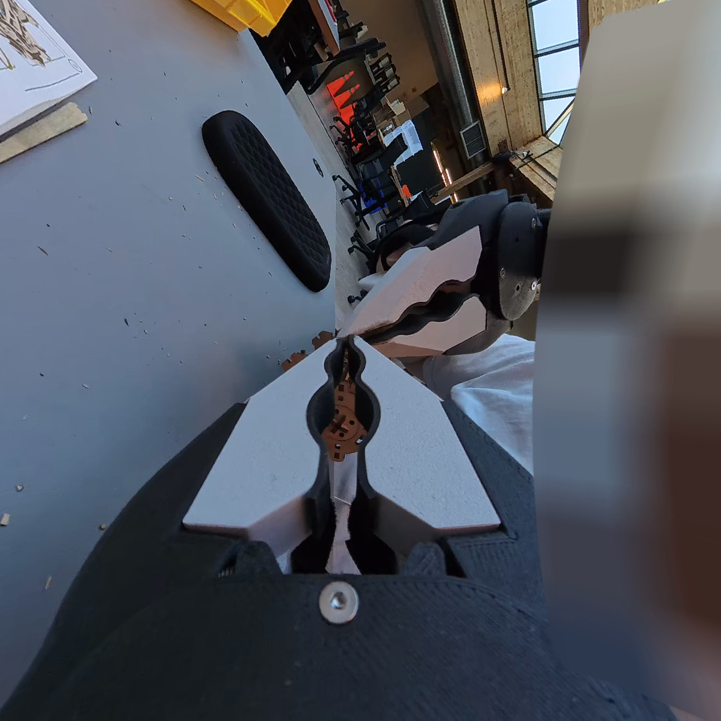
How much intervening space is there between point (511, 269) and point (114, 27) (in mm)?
317

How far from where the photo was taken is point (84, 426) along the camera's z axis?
12.1cm

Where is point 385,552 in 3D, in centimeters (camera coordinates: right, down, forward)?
(1.6, 12.6, 21.7)

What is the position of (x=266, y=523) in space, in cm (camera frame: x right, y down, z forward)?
(-1.8, 3.2, 6.4)

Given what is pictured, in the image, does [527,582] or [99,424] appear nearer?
[527,582]

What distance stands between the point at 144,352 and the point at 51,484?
6.7 cm

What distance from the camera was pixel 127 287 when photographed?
0.160 meters

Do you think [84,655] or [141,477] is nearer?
[84,655]

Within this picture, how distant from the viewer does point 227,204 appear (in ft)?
0.914

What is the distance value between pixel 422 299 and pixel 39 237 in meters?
0.168

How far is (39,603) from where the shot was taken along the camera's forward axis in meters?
0.093

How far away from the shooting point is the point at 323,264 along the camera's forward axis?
39.0cm

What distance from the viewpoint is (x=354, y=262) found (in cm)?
376.9

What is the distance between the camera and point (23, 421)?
0.105m

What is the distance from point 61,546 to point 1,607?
0.018 metres

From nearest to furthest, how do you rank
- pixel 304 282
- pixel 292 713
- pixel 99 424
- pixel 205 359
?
pixel 292 713
pixel 99 424
pixel 205 359
pixel 304 282

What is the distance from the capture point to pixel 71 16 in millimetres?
197

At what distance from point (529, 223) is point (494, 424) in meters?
0.209

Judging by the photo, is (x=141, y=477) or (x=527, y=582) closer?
(x=527, y=582)

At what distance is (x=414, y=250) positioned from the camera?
0.175m

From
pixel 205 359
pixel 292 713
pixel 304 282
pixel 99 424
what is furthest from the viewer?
pixel 304 282

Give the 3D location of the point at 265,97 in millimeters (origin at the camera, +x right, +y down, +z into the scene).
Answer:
(-138, -379, 486)

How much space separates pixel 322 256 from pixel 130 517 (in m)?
0.366
